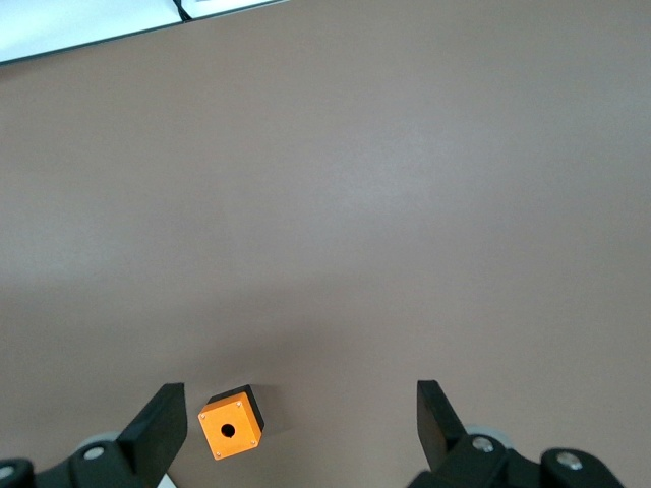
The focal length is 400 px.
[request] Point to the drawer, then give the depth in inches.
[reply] drawer not found
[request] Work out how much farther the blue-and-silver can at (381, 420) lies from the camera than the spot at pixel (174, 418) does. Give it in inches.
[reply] blue-and-silver can not visible
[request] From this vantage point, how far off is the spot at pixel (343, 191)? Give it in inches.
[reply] 25.2 inches
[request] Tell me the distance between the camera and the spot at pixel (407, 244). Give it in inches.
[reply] 25.3 inches
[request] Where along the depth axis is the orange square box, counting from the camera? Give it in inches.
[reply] 23.5 inches
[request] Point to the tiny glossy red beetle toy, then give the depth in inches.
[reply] tiny glossy red beetle toy not visible
